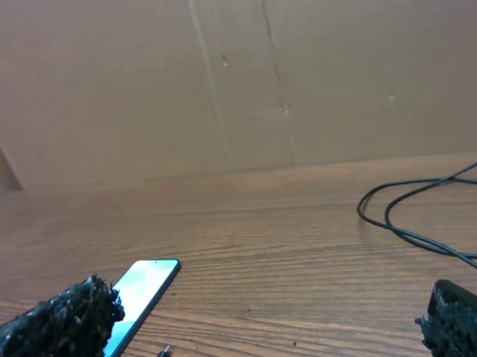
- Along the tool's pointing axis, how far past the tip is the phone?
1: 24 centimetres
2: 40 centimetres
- 1
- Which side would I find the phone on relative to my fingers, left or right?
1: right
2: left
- 2
